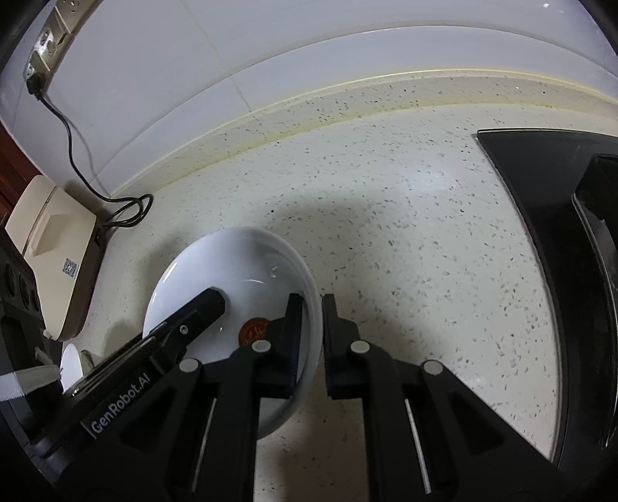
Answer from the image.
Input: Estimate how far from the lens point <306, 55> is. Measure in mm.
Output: ~181 mm
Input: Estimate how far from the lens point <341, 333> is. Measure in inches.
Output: ~3.4 in
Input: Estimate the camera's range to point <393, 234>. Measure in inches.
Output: ~5.9 in
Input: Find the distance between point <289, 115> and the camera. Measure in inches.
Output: ~9.1 in
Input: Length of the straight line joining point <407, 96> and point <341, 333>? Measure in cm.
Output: ~23.9 cm
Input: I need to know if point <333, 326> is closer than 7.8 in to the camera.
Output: yes
